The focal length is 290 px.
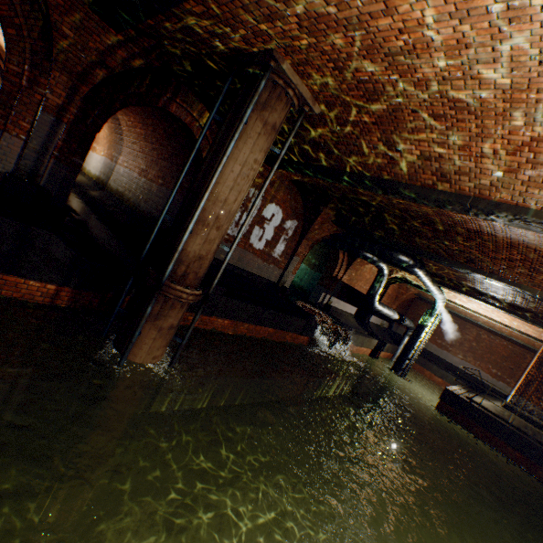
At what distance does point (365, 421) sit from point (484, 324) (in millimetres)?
10851

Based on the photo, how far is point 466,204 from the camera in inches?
210

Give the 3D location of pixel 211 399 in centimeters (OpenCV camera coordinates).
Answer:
(-223, 472, 1066)

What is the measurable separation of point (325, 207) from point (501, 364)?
22.1m

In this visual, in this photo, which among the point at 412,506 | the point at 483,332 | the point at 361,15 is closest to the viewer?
the point at 361,15

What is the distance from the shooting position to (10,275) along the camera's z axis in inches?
209

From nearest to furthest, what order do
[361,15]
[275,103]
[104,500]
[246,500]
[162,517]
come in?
1. [361,15]
2. [275,103]
3. [104,500]
4. [162,517]
5. [246,500]

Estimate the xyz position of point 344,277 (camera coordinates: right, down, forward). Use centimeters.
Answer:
(429, 38, 1752)

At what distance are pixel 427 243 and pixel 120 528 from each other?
37.4 feet

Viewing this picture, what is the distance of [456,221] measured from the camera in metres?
7.50

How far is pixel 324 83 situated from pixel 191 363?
821 cm

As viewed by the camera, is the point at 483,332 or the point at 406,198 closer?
the point at 406,198

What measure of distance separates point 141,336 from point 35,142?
4.99 m

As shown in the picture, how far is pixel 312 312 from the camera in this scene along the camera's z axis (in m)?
16.8

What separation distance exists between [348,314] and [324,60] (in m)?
17.6

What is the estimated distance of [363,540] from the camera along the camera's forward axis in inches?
392

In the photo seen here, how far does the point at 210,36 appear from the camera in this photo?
4.94m

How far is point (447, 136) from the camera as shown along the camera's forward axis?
455cm

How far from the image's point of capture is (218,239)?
18.5 feet

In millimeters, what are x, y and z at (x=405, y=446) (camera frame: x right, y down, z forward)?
(7954, 10456, 17482)

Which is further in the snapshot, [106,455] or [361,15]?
[106,455]

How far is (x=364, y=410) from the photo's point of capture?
20.4 meters

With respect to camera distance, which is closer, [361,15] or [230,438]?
[361,15]
